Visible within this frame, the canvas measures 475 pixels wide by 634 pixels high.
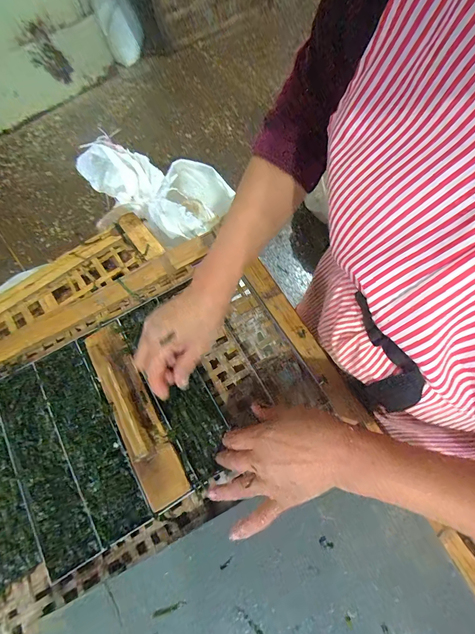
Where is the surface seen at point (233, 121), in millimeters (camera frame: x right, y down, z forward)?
(-22, -1212, 1950)

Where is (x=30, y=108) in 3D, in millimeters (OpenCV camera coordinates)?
(-1155, -1174, 1788)

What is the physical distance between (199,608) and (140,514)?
0.355 feet

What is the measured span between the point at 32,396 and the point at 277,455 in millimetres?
328

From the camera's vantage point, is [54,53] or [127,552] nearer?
[127,552]

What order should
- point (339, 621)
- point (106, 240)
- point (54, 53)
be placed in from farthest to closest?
point (54, 53)
point (106, 240)
point (339, 621)

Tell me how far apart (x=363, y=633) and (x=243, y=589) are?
126mm

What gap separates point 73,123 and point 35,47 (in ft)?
1.320

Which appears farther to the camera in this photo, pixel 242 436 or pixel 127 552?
pixel 127 552

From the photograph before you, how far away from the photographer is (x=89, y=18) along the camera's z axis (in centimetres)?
184.6

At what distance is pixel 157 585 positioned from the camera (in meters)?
0.349

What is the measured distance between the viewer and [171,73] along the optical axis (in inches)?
76.18

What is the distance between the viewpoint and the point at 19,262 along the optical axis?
1553 mm

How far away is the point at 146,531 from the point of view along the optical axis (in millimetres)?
385

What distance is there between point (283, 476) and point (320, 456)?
0.041m

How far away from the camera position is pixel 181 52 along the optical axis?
203.4cm

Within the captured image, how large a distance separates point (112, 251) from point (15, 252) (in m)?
1.267

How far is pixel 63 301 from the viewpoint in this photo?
521 millimetres

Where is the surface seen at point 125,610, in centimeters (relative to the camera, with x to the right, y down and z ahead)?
(-11.2, 29.5, 34.1)

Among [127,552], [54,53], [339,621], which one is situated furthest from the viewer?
[54,53]

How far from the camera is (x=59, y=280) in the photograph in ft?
1.760

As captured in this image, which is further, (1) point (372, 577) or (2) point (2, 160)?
(2) point (2, 160)

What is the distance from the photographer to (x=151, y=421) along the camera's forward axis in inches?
15.64
